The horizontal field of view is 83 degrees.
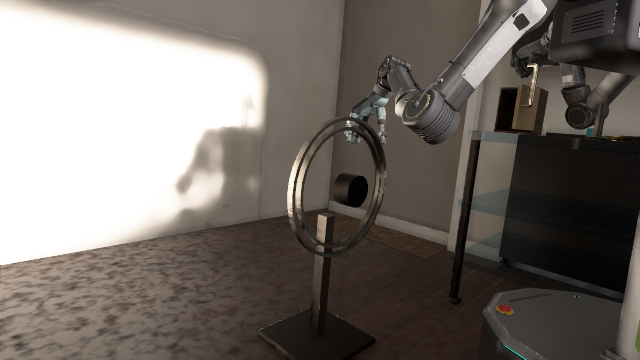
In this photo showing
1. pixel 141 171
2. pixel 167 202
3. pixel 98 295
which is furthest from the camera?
pixel 167 202

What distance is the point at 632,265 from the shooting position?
2.643ft

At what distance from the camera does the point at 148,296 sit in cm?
147.5

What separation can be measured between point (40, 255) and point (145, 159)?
66.1 centimetres

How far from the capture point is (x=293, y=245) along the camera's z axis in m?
2.193

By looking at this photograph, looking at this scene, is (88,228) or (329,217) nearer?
(329,217)

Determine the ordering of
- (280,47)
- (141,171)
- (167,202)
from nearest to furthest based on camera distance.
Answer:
(141,171), (167,202), (280,47)

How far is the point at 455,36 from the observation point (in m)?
2.318

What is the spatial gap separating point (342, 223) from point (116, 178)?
59.60 inches

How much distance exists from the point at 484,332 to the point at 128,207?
181.4cm

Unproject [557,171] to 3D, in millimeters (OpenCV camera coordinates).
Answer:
(1231, -44, 1894)

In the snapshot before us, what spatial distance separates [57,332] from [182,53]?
4.905 ft

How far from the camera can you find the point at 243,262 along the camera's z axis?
188.5 centimetres

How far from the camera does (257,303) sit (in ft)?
4.876

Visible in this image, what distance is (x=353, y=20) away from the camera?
2.868 m

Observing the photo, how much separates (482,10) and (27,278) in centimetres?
262.1

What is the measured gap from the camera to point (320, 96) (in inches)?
114.19

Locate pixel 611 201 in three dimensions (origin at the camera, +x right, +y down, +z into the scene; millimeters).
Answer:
(1394, 103, 1748)

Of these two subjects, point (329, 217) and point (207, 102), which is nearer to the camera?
point (329, 217)

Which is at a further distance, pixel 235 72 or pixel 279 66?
pixel 279 66

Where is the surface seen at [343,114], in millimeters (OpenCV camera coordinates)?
(193, -538, 3000)

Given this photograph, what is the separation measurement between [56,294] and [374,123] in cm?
217.3

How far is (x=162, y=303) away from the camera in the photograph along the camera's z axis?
143.0cm
